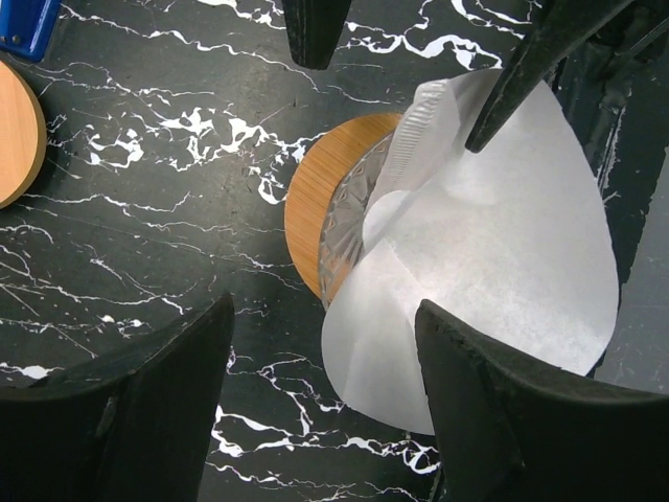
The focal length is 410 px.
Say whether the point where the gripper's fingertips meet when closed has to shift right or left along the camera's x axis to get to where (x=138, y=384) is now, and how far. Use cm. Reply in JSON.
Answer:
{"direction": "left", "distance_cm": 3.4}

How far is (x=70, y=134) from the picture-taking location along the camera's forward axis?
30.8 cm

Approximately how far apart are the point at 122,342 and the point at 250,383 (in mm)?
107

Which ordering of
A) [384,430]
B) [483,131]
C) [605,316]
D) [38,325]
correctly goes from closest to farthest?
1. [483,131]
2. [605,316]
3. [38,325]
4. [384,430]

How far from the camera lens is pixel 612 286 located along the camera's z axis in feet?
0.42

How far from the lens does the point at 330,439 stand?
1.157ft

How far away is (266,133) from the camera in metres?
0.33

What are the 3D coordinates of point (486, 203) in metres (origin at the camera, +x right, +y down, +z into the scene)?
(0.049, -0.016, 0.127)

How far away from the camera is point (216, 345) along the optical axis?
5.10 inches

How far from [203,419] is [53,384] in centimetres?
5.4

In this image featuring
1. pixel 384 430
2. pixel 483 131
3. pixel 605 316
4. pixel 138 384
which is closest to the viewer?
pixel 138 384

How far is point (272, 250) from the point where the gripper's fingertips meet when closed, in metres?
0.19

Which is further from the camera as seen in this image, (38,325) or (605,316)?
(38,325)

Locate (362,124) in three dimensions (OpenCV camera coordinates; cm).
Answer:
(1.6, -5.9, 18.9)

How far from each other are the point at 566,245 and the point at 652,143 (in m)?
0.34

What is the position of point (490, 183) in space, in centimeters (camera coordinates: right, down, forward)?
(5.0, -2.2, 12.5)

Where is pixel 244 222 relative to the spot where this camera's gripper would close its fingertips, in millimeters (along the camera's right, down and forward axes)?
(-64, -44, 180)

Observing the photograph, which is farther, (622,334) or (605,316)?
(622,334)

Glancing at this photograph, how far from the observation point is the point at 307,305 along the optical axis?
34.0 cm

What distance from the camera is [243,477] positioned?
1.135 feet

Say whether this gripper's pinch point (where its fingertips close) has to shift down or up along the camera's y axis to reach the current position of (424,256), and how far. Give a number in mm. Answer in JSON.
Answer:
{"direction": "up", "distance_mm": 18}

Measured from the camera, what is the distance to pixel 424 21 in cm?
33.3

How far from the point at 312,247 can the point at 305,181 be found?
3.0 centimetres

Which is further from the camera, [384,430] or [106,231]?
[384,430]

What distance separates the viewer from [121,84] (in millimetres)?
310

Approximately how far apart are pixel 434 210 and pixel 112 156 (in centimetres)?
28.1
